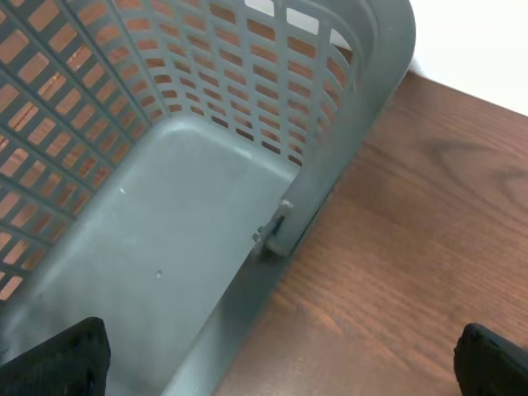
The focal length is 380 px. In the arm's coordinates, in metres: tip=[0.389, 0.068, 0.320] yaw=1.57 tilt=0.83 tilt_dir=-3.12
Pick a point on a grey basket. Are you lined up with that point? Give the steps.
Grey basket: pixel (174, 111)
Spot straight below the gripper: (294, 353)
Error right in the image ~ -0.146 m
Error up in the image ~ 0.273 m
Image right, in the arm's axes = (cos(yaw), sin(yaw)) = (cos(1.57), sin(1.57)) = (0.001, 1.000)
Image up, in the arm's axes = (-sin(yaw), cos(yaw)) = (-1.000, 0.001)
Move = error right * image right + error up * image up = -0.146 * (0.001, 1.000) + 0.273 * (-1.000, 0.001) = (-0.273, -0.146) m
New position = tip + move = (0.389, 0.068) + (-0.273, -0.146) = (0.116, -0.078) m
Distance to move = sqrt((-0.273)**2 + (-0.146)**2) = 0.310 m
Lined up (within 0.02 m)? 0.310 >= 0.02, so no
